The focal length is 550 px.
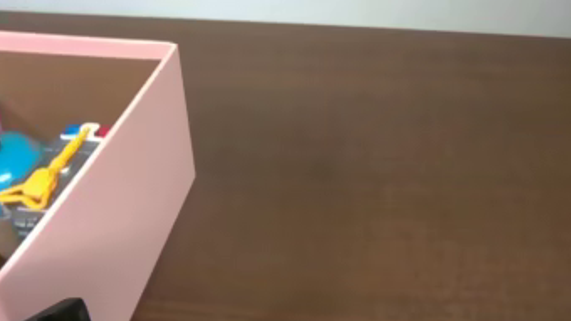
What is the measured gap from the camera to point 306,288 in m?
0.312

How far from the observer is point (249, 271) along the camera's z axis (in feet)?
1.060

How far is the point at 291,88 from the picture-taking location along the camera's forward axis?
494 mm

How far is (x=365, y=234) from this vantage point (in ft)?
1.132

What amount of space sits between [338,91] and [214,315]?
0.832ft

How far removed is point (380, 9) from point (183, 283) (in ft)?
1.299

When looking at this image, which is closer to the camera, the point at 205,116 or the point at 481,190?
the point at 481,190

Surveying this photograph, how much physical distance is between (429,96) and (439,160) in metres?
0.098

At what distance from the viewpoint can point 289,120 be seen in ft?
1.484

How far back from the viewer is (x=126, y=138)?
268 mm

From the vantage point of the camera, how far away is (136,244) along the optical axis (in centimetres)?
29.6

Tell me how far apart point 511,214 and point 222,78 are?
28.6 centimetres

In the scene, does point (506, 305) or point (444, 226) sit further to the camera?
point (444, 226)

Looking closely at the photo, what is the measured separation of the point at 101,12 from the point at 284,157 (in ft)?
1.127

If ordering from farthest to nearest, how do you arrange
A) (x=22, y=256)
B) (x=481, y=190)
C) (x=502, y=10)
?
(x=502, y=10)
(x=481, y=190)
(x=22, y=256)

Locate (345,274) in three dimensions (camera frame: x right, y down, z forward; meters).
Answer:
(0.036, 0.066, 0.319)

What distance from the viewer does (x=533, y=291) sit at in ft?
0.993

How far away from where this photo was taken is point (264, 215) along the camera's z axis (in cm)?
36.1

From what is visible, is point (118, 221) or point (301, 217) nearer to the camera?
point (118, 221)

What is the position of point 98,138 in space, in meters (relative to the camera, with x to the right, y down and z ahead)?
(-0.097, -0.012, 0.301)

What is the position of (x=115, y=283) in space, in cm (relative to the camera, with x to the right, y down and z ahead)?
(-7.9, 5.7, 27.2)

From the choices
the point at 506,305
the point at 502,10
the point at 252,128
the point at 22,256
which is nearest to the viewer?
the point at 22,256

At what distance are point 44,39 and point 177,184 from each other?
0.115 meters
